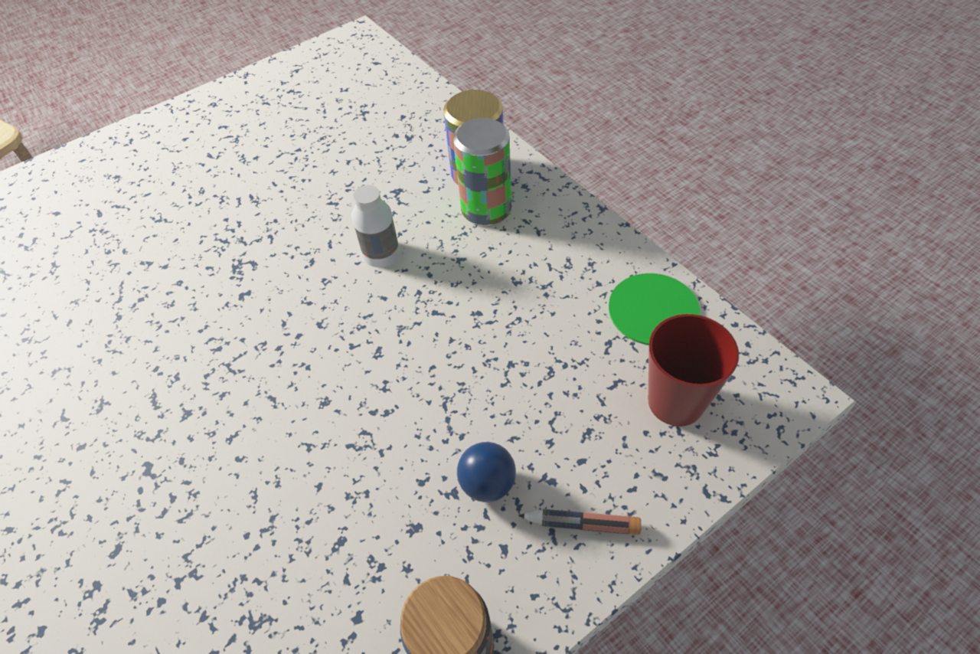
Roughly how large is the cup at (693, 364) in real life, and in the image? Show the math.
True span: about 10.9 cm
Opposite edges: (692, 423), (694, 314)
Apparent span = sqrt((694 - 692)^2 + (423 - 314)^2) = 109 px
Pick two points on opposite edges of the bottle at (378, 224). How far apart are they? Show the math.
True span: about 4.4 cm
Opposite edges: (355, 230), (392, 221)
Apparent span = sqrt((392 - 355)^2 + (230 - 221)^2) = 38 px
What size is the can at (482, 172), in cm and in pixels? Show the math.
True span: about 13.1 cm
Opposite edges: (480, 118), (484, 225)
Apparent span = sqrt((484 - 480)^2 + (225 - 118)^2) = 107 px
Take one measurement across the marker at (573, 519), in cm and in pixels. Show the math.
True span: about 11.3 cm
Opposite edges: (518, 515), (641, 526)
Apparent span = sqrt((641 - 518)^2 + (526 - 515)^2) = 123 px
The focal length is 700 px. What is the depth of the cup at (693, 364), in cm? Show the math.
Distance = focal length * true span / apparent span = 700 * 10.9 / 109 = 70.0 cm
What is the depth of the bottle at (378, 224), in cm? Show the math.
Distance = focal length * true span / apparent span = 700 * 4.4 / 38 = 81.1 cm
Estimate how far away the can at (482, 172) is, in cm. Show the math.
Distance = focal length * true span / apparent span = 700 * 13.1 / 107 = 85.7 cm
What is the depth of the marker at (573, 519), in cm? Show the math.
Distance = focal length * true span / apparent span = 700 * 11.3 / 123 = 64.3 cm
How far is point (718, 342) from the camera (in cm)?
68.1
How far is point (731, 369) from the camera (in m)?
0.64
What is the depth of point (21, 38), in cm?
279.5
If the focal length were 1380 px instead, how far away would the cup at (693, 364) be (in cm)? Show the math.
Distance = focal length * true span / apparent span = 1380 * 10.9 / 109 = 138.0 cm
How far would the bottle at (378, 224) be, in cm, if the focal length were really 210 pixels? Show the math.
Distance = focal length * true span / apparent span = 210 * 4.4 / 38 = 24.3 cm
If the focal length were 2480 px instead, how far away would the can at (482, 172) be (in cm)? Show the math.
Distance = focal length * true span / apparent span = 2480 * 13.1 / 107 = 303.6 cm
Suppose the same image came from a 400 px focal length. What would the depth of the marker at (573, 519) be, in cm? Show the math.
Distance = focal length * true span / apparent span = 400 * 11.3 / 123 = 36.7 cm
